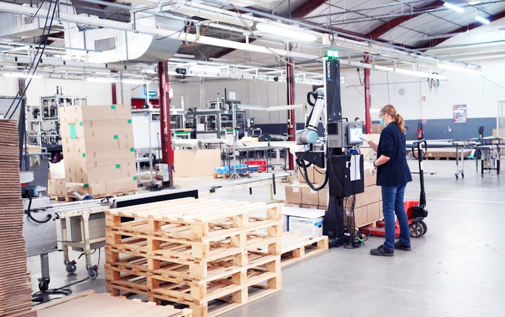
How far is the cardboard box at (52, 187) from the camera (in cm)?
803.9
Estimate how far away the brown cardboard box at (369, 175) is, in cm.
741.0
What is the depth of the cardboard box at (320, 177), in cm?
742.2
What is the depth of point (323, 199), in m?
7.094
